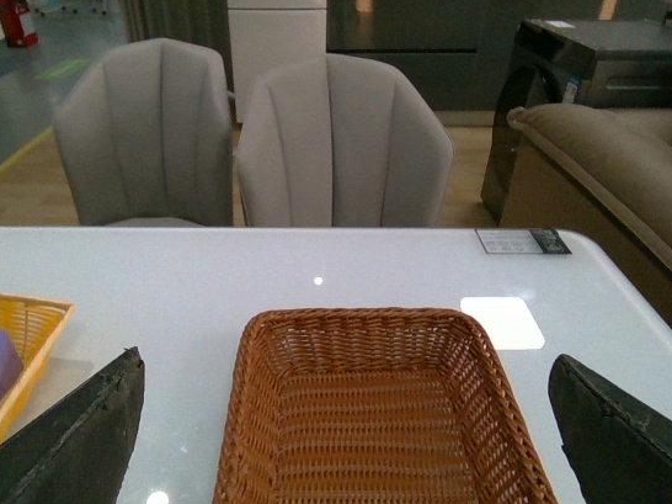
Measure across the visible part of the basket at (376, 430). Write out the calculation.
Physical span ≈ 25.0 cm
Edge pixels: (225, 427), (524, 427)
Span in the image = 524 - 225 = 299 px
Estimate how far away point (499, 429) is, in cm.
42.1
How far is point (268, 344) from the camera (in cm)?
52.4
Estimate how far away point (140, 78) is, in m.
1.21
